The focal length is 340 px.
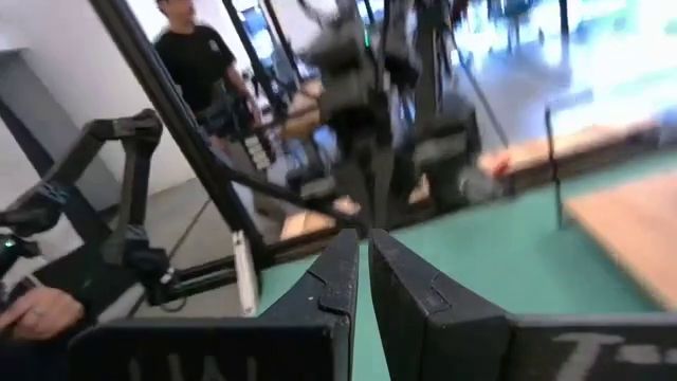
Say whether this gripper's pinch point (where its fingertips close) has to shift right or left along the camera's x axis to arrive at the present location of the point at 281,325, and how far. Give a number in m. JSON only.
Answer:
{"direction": "left", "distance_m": 0.016}

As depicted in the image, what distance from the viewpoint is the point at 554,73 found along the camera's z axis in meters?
2.932

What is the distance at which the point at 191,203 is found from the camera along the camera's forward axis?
3.470 m

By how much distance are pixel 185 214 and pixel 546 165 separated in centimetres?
326.1

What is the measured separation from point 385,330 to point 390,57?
1.087ft

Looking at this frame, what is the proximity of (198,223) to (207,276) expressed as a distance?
99.25 inches

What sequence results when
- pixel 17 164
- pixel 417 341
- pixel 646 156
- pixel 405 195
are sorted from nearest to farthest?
1. pixel 417 341
2. pixel 405 195
3. pixel 646 156
4. pixel 17 164

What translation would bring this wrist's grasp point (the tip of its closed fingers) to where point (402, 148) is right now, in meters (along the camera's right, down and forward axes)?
(0.048, -0.054, 0.204)

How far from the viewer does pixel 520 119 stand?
8.225 ft

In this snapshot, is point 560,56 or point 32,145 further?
point 560,56

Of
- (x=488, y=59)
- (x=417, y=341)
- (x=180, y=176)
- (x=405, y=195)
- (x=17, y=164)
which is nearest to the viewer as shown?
(x=417, y=341)

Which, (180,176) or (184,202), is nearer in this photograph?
(184,202)

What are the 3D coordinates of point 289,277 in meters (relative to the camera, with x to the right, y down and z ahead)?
(-0.087, 0.161, 0.612)

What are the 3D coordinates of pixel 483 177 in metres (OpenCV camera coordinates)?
(0.261, -0.018, 0.613)

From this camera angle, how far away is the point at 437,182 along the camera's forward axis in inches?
22.79

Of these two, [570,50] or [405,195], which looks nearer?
[405,195]

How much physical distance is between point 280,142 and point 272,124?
0.105 meters

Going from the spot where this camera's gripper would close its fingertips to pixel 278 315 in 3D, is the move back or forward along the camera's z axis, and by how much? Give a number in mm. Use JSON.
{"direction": "back", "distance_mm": 52}

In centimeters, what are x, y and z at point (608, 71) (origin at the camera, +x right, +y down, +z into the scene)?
(206.0, -88.0, 258.0)

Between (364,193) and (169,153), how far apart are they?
413.5 centimetres

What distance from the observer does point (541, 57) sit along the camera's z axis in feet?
11.191

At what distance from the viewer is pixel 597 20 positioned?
3.316 meters

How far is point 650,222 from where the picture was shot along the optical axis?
1.260 ft

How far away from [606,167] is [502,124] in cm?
219.9

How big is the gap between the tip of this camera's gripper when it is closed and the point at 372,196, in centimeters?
20.1

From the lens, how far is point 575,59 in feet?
9.790

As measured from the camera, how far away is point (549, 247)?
18.10 inches
